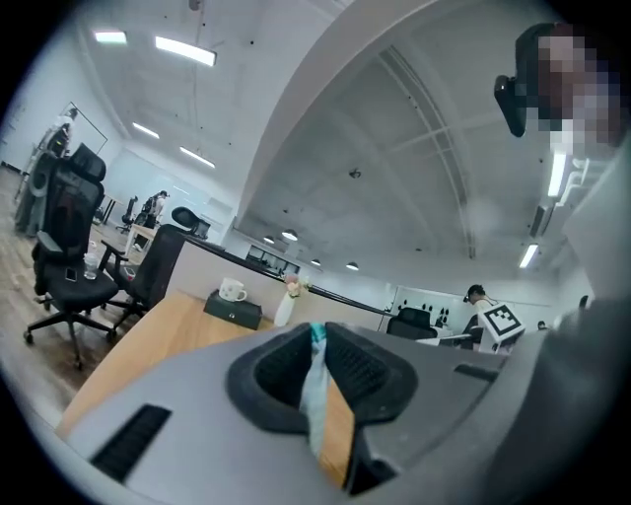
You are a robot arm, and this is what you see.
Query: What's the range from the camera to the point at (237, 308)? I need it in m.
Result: 0.56 m
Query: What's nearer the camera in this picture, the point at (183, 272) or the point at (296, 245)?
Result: the point at (183, 272)
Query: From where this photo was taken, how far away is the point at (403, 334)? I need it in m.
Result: 1.23 m
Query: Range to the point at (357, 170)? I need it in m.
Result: 2.12 m
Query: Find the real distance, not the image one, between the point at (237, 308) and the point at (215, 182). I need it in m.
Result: 5.10 m
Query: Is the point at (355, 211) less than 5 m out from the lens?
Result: yes
